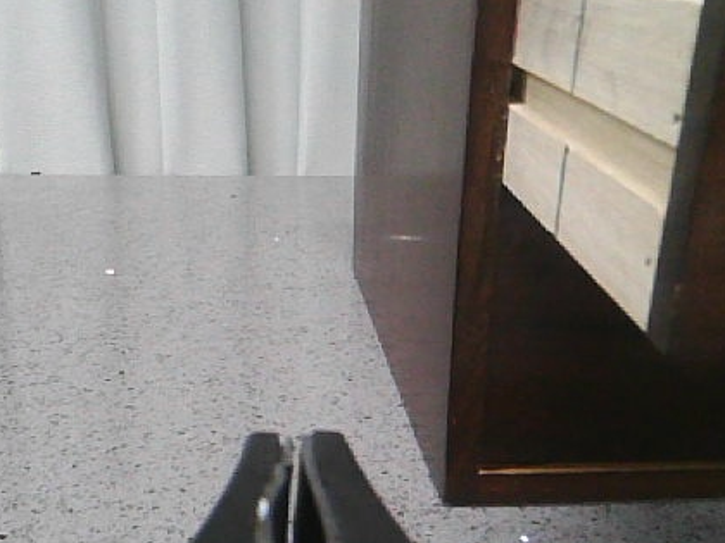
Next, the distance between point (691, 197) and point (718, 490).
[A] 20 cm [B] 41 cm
A

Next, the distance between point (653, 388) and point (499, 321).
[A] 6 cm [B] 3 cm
A

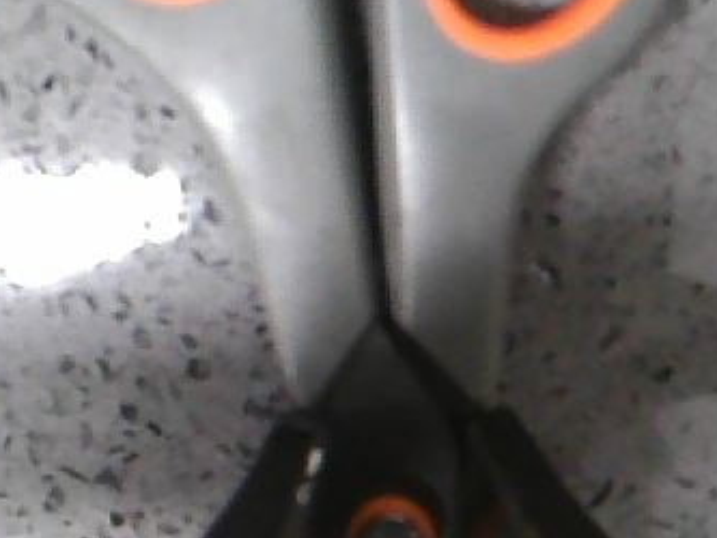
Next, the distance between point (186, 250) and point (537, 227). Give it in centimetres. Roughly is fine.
4 cm

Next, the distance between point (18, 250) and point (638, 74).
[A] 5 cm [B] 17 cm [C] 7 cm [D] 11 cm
C

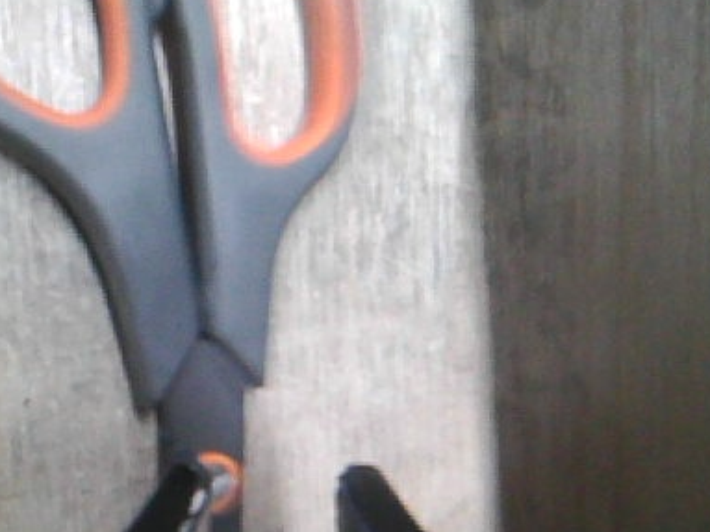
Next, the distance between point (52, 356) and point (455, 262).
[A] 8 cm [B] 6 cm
A

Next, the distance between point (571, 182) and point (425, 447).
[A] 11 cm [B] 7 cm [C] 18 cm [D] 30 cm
B

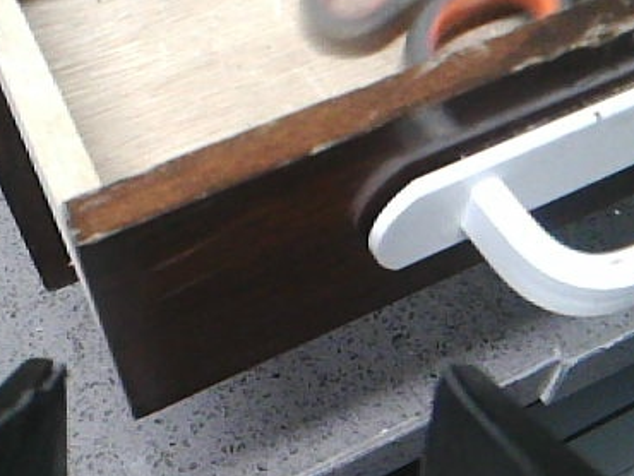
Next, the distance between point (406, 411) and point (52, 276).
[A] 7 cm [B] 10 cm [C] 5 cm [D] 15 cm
D

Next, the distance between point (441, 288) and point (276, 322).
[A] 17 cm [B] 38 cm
A

